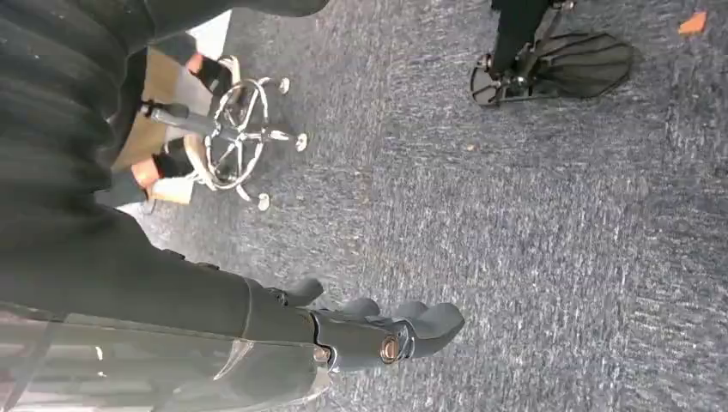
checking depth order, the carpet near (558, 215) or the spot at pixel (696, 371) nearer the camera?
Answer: spot at pixel (696, 371)
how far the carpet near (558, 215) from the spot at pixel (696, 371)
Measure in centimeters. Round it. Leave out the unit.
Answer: 30
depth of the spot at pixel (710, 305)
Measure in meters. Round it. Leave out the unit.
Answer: 0.56
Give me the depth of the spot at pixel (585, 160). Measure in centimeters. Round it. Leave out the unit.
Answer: 69
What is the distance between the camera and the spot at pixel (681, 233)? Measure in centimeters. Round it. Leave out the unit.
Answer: 59
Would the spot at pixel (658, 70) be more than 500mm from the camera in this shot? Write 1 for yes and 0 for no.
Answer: 1
